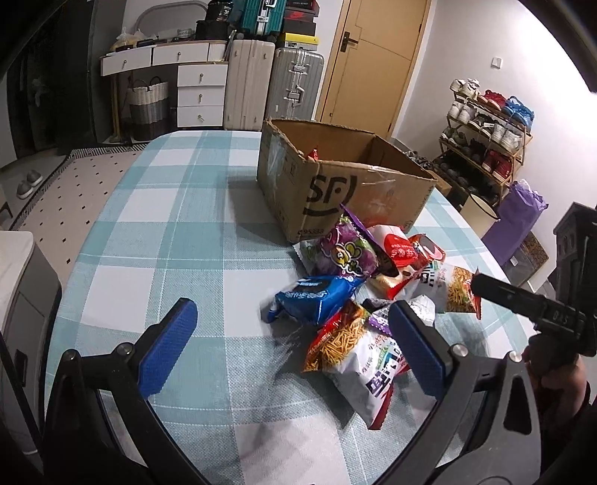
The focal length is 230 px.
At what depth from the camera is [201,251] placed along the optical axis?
25.9 cm

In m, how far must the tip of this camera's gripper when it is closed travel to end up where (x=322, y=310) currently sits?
0.06

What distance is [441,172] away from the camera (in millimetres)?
1803

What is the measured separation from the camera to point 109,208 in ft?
0.90

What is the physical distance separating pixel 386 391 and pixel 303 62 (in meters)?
1.97

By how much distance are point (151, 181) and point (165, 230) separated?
145mm

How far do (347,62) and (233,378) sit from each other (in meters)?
2.78

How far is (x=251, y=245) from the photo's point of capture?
0.28 m

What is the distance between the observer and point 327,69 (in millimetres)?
1996

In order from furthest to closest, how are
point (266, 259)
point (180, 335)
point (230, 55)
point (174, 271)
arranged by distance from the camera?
point (230, 55) > point (266, 259) > point (174, 271) > point (180, 335)

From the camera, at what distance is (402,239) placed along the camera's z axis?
0.909 feet

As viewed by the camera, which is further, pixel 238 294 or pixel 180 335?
pixel 238 294

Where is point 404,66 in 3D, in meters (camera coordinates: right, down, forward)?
(1.348, -2.094, 2.025)

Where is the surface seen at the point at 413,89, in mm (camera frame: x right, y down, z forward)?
(1551, -1934, 2284)

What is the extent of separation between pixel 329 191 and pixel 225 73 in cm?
177.4

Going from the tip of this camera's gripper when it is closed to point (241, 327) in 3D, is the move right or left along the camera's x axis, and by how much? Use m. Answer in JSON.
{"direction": "left", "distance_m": 0.051}

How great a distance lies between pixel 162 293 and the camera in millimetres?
205

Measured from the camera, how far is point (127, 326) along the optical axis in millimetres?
166

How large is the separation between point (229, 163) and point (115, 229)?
0.26 metres

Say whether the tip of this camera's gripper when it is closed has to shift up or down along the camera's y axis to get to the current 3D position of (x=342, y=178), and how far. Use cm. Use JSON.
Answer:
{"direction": "up", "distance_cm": 9.9}

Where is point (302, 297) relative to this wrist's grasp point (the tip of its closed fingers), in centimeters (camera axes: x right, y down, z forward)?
(0.6, 1.7, 5.9)

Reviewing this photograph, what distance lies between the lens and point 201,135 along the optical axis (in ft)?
1.72

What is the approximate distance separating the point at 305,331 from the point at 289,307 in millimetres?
37

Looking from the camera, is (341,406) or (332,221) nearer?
(341,406)

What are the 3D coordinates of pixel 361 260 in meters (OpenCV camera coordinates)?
(0.066, 0.024, 0.224)

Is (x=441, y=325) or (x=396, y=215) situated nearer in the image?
(x=441, y=325)

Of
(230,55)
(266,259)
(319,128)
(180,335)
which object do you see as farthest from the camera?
(230,55)
